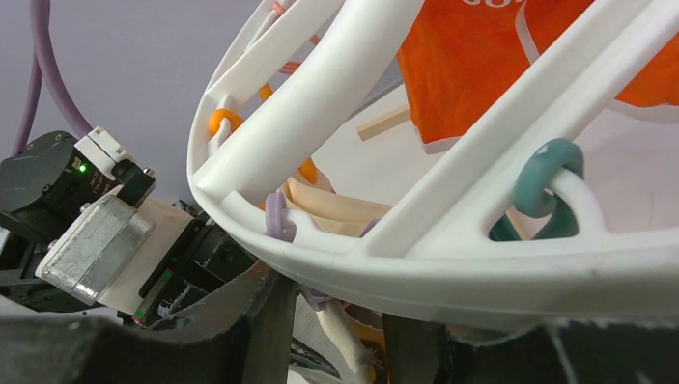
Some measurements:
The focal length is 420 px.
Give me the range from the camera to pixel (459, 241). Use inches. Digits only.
3.0
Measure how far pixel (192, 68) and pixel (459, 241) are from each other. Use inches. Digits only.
25.7
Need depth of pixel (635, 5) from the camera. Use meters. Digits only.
0.084
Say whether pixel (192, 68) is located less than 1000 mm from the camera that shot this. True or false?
True
